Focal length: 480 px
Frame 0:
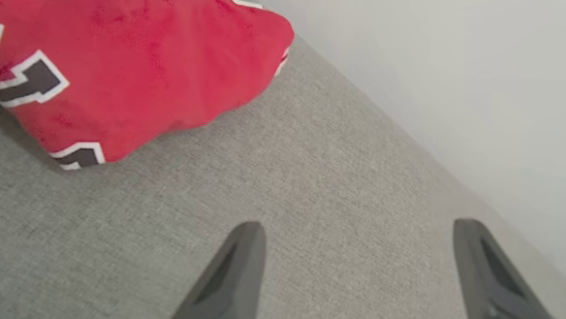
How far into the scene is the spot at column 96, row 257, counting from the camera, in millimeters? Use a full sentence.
The spot at column 96, row 257 lies at roughly 185 mm from the camera.

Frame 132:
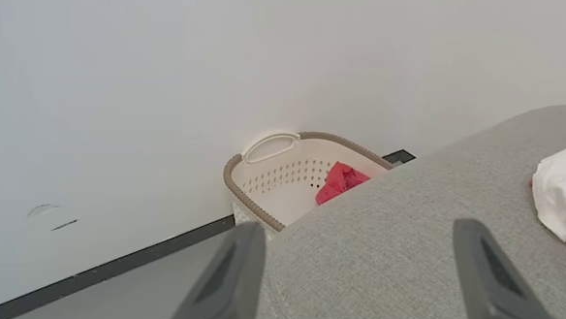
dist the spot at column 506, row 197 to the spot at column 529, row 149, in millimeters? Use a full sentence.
The straight-line distance between the spot at column 506, row 197 and the spot at column 529, row 149 is 92 mm.

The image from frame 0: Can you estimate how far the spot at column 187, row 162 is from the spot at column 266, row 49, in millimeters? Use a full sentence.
From the spot at column 266, row 49 to the spot at column 187, row 162 it is 81 mm.

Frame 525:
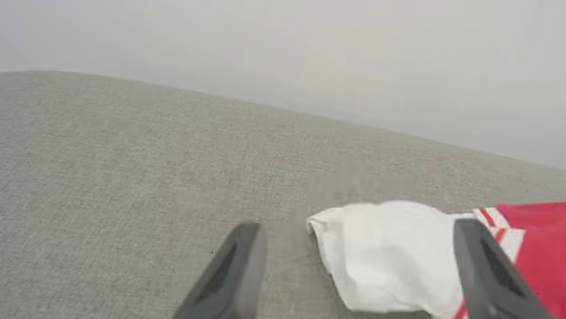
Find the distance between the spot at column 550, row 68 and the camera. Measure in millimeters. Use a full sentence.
From where the picture was taken, the spot at column 550, row 68 is about 537 mm away.

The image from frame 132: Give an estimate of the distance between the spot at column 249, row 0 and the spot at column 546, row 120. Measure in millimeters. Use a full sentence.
The spot at column 249, row 0 and the spot at column 546, row 120 are 425 mm apart.

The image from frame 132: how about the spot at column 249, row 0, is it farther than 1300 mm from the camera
no

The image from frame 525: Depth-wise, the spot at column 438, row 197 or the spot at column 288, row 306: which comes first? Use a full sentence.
Weighing the spot at column 438, row 197 against the spot at column 288, row 306 for camera distance, the nearer is the spot at column 288, row 306.

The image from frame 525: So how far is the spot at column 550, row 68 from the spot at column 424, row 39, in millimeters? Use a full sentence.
The distance of the spot at column 550, row 68 from the spot at column 424, row 39 is about 163 mm.

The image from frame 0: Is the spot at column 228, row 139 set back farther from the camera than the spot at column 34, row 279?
yes

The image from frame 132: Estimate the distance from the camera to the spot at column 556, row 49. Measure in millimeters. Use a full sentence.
Looking through the camera, the spot at column 556, row 49 is about 685 mm away.

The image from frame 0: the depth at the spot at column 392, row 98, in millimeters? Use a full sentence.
The scene depth at the spot at column 392, row 98 is 599 mm.

